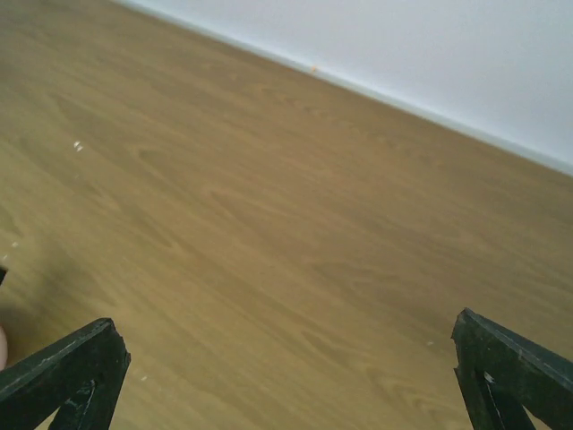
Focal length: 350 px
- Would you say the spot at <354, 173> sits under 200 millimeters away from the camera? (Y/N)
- N.
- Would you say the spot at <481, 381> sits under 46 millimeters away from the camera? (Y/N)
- N.
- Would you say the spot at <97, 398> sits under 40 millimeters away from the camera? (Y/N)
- N.
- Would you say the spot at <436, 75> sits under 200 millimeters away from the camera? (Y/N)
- N.
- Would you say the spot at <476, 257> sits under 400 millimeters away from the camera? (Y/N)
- Y.
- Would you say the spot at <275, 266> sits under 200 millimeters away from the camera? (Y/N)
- N.
